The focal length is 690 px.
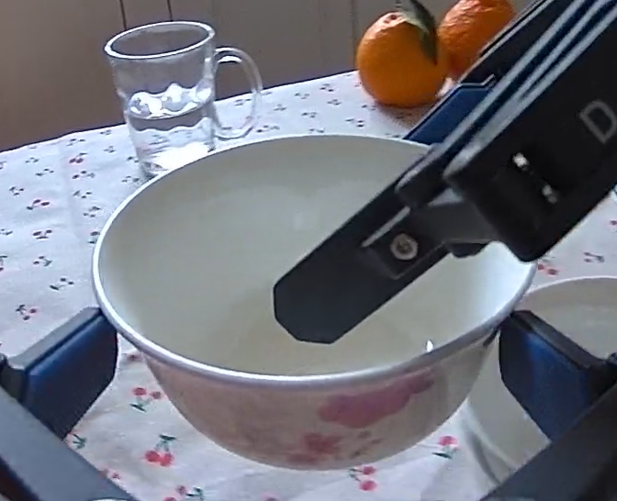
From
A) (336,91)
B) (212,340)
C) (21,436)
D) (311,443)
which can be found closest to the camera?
(21,436)

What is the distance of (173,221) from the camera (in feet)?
0.59

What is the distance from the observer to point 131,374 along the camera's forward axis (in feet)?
1.10

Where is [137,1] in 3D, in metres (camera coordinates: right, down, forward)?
(-0.311, -0.442, 1.147)

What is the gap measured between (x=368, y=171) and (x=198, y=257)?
5.4 centimetres

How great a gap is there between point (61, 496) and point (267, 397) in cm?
5.8

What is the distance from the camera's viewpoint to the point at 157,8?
3.842 ft

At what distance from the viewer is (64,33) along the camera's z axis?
3.675 feet

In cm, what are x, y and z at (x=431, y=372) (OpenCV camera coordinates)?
(2.3, 2.3, 12.5)

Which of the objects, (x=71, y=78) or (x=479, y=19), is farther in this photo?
(x=71, y=78)

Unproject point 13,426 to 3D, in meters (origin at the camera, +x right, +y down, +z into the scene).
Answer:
(-0.037, 0.023, 0.080)

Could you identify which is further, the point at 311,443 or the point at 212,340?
the point at 212,340

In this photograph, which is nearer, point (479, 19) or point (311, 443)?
point (311, 443)

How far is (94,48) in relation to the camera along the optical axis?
3.795 ft

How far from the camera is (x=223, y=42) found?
1259mm

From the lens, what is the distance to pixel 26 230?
0.45 metres

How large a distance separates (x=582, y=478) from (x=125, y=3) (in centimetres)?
122.1

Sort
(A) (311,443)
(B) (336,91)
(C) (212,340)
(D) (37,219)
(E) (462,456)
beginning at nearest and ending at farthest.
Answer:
(A) (311,443), (C) (212,340), (E) (462,456), (D) (37,219), (B) (336,91)

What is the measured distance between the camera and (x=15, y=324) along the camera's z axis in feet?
1.22

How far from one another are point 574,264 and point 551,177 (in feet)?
1.09

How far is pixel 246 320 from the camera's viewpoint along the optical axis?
0.19 m

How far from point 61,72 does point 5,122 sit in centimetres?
14.2

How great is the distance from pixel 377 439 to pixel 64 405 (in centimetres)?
6.1
